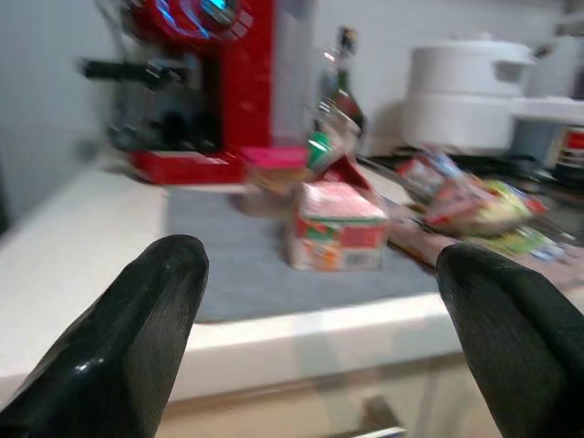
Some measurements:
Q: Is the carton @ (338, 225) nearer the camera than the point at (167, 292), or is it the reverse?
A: The point at (167, 292).
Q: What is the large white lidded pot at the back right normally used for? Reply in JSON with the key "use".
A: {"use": "cooking food"}
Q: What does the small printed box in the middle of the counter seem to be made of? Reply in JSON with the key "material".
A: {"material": "cardboard"}
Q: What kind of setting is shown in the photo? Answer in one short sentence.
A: It is a kitchen with a white countertop.
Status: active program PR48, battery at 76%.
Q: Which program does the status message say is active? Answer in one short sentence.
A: The active program is PR48.
